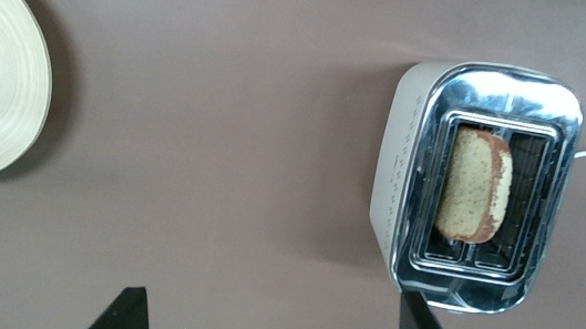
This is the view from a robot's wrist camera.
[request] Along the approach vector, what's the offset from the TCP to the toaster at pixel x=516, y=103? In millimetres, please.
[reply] 237 mm.
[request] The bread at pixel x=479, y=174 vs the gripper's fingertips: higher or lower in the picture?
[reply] Higher.
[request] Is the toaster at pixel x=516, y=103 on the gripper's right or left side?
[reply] Right.
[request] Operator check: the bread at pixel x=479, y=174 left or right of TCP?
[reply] Right.
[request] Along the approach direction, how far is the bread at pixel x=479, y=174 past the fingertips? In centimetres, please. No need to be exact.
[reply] 22 cm.
